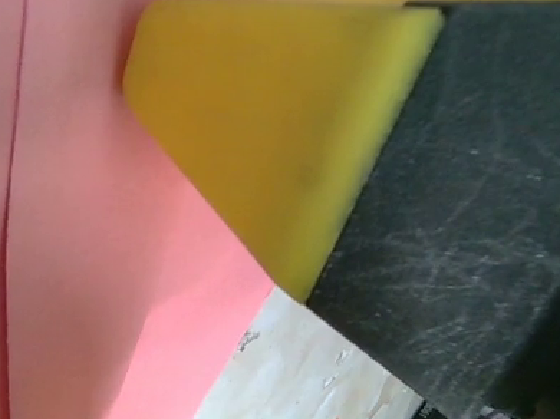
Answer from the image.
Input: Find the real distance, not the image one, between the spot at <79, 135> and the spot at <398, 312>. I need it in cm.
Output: approximately 4.8cm
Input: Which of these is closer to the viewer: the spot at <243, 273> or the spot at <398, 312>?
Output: the spot at <398, 312>
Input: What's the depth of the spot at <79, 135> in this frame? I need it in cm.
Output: approximately 7.7cm
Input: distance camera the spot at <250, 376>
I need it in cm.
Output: approximately 15.1cm
